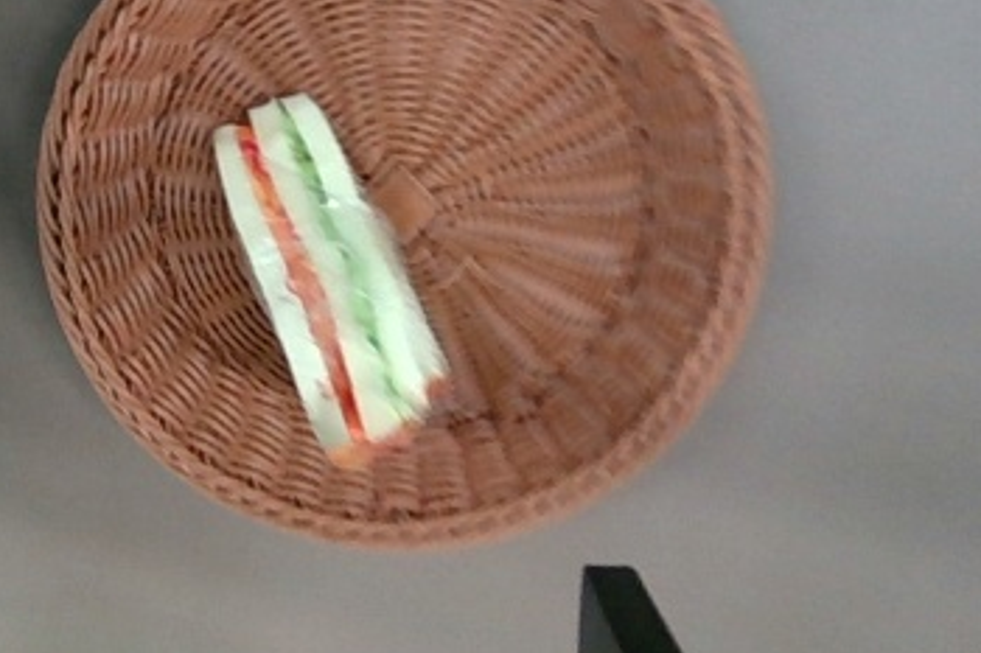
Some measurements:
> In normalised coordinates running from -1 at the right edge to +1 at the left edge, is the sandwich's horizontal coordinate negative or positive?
Positive
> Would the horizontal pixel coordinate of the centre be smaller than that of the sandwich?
No
